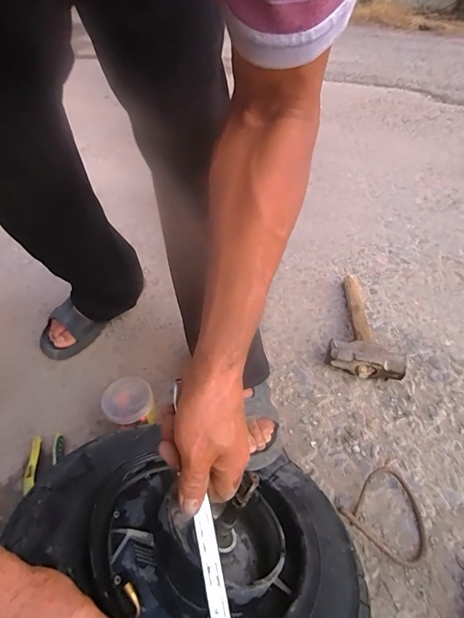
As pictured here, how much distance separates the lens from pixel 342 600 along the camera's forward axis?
14.45 inches

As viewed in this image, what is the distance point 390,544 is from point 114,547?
387 millimetres

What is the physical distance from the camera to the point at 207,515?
13.42 inches

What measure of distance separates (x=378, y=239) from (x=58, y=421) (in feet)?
3.08

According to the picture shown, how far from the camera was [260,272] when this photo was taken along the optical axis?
32.0 centimetres

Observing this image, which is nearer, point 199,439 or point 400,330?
point 199,439

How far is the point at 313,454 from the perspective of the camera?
63.1 cm

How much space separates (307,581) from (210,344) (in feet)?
0.88

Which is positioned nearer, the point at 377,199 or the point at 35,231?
the point at 35,231

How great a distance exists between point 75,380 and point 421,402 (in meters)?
0.67

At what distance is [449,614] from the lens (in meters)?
0.48

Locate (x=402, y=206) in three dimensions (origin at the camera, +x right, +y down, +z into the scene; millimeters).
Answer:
(560, -338, 1242)

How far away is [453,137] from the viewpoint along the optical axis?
5.935ft

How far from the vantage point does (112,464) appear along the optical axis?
460 millimetres

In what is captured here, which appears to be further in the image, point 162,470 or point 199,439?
point 162,470

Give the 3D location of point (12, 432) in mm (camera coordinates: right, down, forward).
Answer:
(-386, 217, 665)

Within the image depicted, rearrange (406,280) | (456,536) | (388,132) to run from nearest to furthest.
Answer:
(456,536) → (406,280) → (388,132)

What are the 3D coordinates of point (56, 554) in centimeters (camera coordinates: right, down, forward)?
(-16.1, 22.5, 34.6)

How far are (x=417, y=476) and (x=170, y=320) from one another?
57.0 centimetres

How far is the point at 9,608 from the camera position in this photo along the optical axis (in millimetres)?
259

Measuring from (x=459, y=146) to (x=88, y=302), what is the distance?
1.78m

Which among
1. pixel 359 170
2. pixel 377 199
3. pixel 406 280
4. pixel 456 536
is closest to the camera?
pixel 456 536

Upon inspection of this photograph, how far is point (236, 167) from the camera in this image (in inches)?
12.51
